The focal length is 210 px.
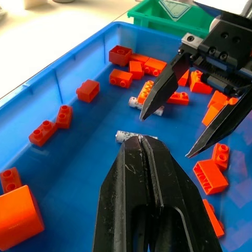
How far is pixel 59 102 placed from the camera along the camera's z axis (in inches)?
10.67

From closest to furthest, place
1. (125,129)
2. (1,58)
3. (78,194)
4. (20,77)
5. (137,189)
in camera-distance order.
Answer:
(137,189)
(78,194)
(125,129)
(20,77)
(1,58)

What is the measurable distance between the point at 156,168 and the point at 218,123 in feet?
0.39

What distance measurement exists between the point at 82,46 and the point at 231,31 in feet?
0.62

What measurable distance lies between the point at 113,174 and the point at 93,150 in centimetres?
17.0

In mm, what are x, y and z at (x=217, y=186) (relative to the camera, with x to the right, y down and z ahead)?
(85, 57, 195)

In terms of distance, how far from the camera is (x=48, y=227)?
0.571ft

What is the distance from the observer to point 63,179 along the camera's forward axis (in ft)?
0.69

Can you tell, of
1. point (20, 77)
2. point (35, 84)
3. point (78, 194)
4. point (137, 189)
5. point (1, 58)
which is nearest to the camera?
point (137, 189)

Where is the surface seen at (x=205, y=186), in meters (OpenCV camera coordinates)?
(0.079, 0.060, 0.206)

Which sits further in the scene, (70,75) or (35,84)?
(70,75)

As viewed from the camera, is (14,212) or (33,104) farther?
(33,104)

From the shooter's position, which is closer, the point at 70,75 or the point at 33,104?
the point at 33,104

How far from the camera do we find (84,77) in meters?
0.31

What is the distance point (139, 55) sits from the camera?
368 millimetres

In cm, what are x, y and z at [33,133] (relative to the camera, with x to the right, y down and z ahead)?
(-10.3, 0.8, 22.8)

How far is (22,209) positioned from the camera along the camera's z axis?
6.01 inches

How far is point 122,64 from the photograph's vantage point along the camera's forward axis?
35.7cm

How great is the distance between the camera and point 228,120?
166mm

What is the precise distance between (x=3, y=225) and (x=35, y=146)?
101mm

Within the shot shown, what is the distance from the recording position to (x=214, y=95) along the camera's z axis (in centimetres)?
29.4

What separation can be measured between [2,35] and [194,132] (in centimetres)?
42.6

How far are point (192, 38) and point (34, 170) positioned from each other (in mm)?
198
